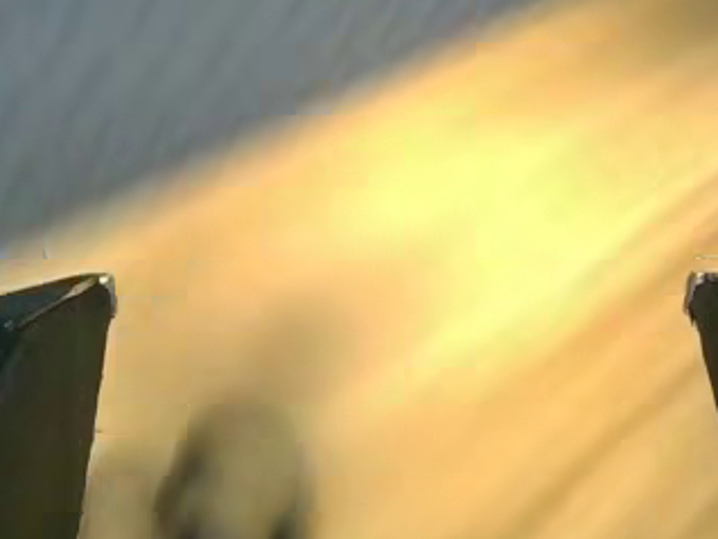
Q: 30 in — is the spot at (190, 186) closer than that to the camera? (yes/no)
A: Yes.
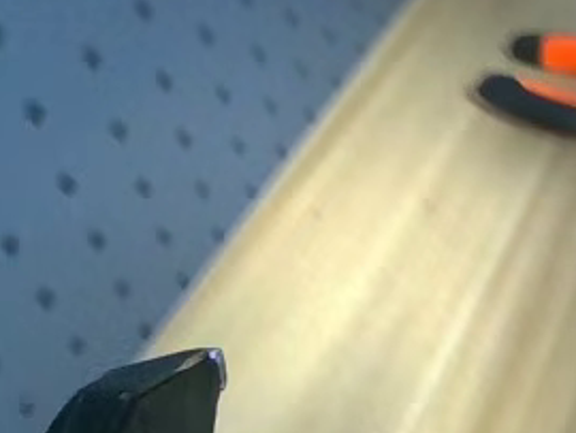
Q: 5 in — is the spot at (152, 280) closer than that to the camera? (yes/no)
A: No.
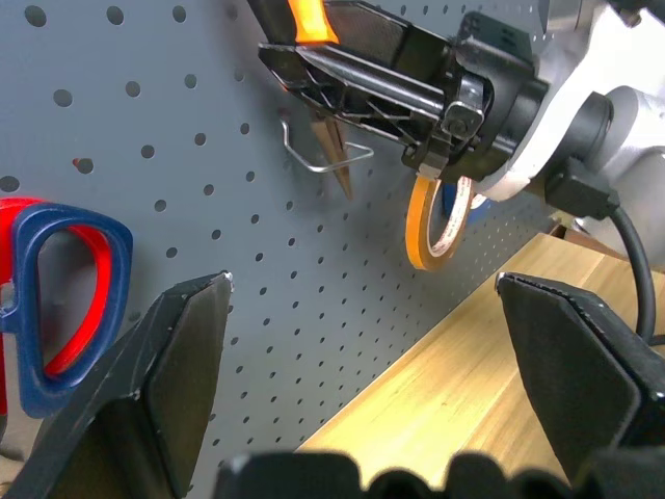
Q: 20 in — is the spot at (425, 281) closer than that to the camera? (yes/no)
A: Yes.
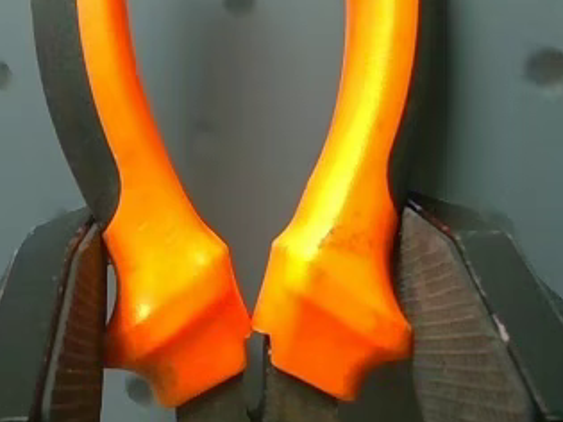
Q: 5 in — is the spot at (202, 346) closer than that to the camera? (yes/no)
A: Yes.
